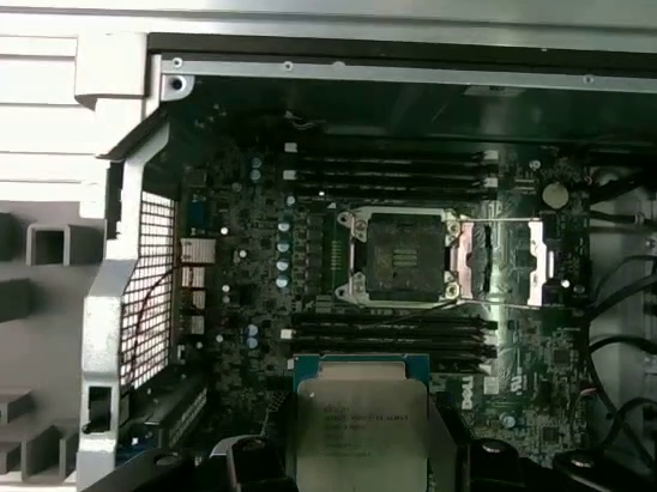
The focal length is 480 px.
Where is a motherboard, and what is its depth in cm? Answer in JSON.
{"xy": [440, 249], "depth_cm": 35.8}
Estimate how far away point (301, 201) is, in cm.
36.0
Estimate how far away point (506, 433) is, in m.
0.356
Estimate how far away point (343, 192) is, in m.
0.360
